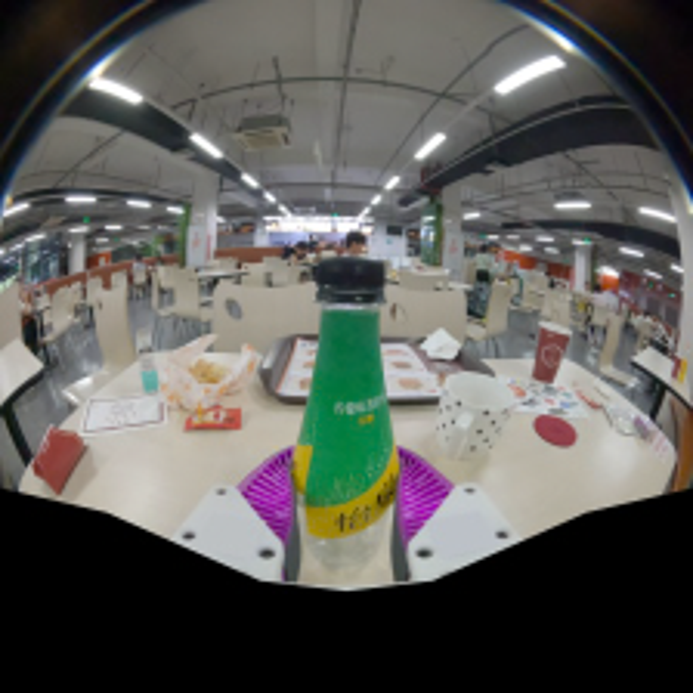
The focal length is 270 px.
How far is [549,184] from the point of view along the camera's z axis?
11.229 ft

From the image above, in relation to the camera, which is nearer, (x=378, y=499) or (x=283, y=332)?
(x=378, y=499)

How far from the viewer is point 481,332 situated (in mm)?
1884

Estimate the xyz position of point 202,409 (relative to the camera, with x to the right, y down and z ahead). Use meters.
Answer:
(-0.206, 0.092, 0.336)

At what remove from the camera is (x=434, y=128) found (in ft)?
10.388

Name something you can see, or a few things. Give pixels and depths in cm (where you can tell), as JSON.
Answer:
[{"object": "worktop", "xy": [125, 465]}, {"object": "bottle", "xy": [348, 434], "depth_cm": 9.6}]

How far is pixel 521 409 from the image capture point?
382 mm

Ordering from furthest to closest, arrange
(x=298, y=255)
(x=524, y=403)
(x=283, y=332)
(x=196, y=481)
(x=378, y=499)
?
(x=298, y=255)
(x=283, y=332)
(x=524, y=403)
(x=196, y=481)
(x=378, y=499)

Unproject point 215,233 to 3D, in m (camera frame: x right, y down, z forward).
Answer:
(-3.357, -2.808, 5.803)

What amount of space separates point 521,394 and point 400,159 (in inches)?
229.69

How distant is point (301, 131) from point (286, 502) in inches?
203.71

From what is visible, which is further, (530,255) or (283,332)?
(530,255)

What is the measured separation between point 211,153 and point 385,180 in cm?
443.4

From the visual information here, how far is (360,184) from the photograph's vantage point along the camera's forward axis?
613.0cm

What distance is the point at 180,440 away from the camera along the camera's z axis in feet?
0.907

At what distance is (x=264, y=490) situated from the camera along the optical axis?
9.1cm

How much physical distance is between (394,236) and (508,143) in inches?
198.19

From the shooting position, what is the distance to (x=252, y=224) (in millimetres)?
6763
